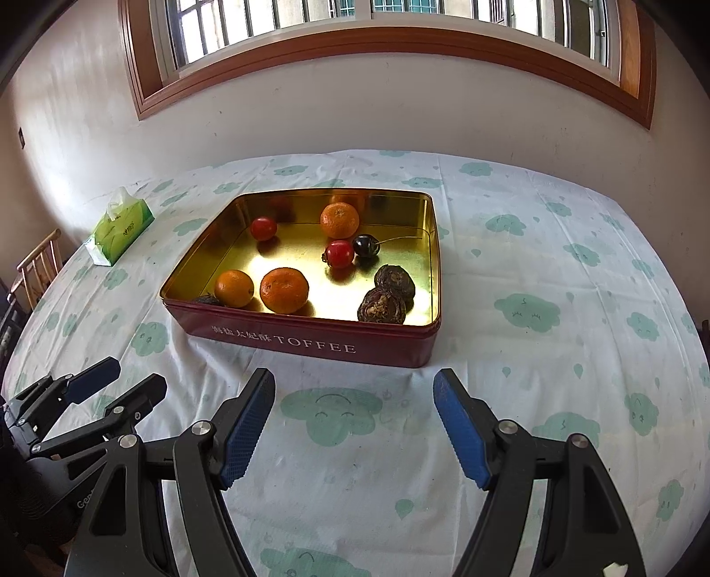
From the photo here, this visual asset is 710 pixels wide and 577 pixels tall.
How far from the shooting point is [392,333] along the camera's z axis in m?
0.168

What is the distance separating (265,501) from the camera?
13.8cm

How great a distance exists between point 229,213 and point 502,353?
0.327 metres

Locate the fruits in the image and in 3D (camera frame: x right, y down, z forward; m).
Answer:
[283,289], at (-0.057, -0.009, 0.216)

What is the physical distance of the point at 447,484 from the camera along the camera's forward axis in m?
0.139

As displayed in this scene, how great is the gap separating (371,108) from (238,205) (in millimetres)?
428

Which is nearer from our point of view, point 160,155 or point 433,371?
point 433,371

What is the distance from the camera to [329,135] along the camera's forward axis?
58.7cm

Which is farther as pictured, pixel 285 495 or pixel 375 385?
pixel 375 385

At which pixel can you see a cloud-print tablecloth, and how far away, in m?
[554, 310], 0.217 m

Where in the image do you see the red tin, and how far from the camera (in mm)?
(310, 343), 195 mm

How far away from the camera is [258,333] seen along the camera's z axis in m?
0.198

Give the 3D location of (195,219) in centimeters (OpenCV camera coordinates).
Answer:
(-26.4, -13.5, 38.5)

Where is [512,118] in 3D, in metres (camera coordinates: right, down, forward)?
(0.364, -0.418, 0.443)

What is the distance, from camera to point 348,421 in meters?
0.176

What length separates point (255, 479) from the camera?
14.8 centimetres

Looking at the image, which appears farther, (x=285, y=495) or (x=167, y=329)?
(x=167, y=329)

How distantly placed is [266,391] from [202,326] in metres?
0.143

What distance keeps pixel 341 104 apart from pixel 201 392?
0.638 m

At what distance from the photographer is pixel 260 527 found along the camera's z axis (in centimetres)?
12.5

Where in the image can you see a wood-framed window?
(378, 39)
